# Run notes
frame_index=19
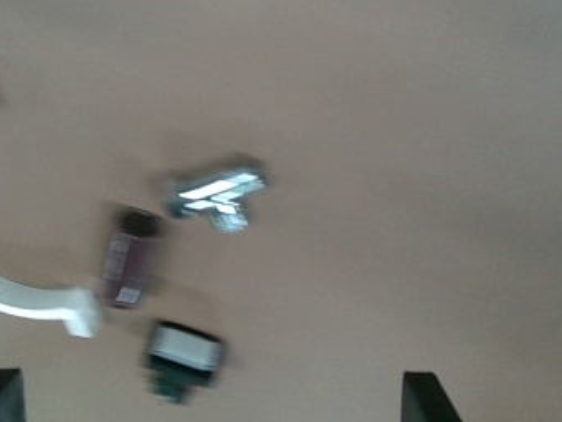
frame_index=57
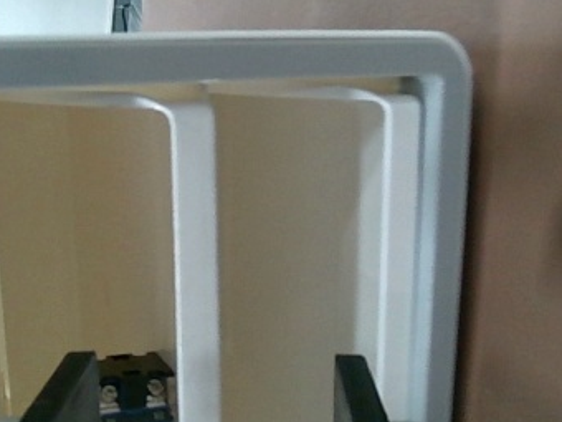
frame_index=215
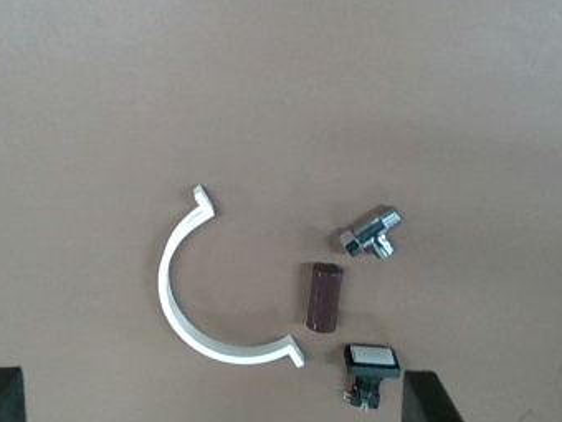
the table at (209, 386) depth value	0.66 metres.
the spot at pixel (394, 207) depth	0.62 metres.
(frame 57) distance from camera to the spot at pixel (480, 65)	0.20 metres.
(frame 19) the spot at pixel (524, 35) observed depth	0.33 metres.
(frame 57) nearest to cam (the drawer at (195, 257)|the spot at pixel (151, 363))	The drawer at (195, 257).
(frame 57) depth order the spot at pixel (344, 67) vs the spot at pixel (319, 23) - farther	The spot at pixel (319, 23).
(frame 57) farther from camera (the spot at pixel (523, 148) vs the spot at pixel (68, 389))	The spot at pixel (523, 148).
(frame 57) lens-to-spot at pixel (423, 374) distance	0.22 metres.
